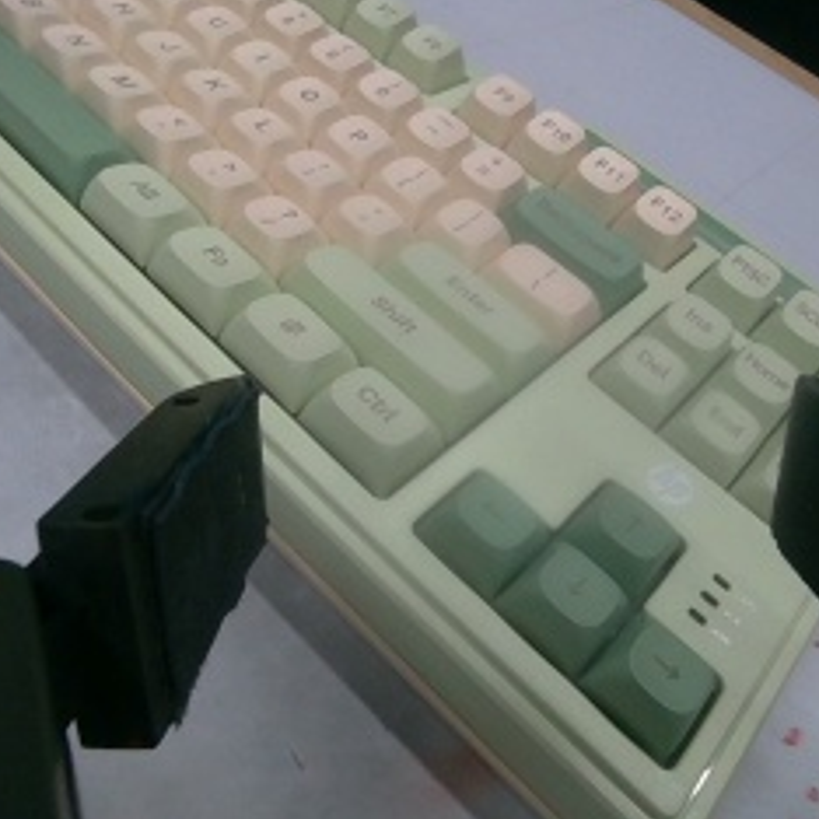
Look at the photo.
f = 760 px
width (the Ctrl key at [362, 418]) = 2 centimeters
